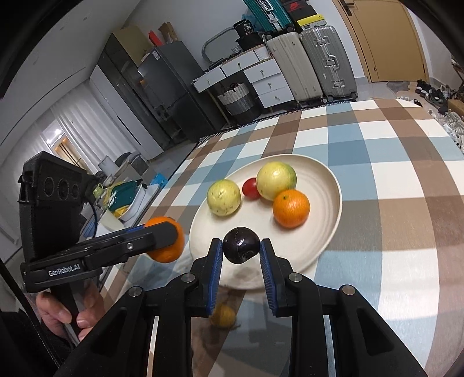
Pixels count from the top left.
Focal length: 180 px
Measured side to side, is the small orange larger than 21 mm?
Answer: Yep
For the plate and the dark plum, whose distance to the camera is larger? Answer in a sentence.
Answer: Of the two, the plate and the dark plum, the farther is the plate.
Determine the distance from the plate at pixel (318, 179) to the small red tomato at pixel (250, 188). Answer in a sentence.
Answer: distance from the plate to the small red tomato is roughly 92 mm
